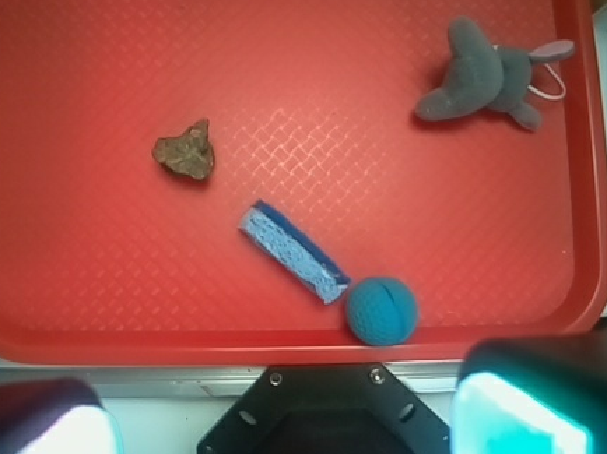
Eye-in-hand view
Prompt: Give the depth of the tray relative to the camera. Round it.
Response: about 11 inches

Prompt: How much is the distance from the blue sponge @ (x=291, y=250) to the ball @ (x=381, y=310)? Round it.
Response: about 2 inches

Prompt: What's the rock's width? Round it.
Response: about 1 inch

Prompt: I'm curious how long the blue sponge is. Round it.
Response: about 3 inches

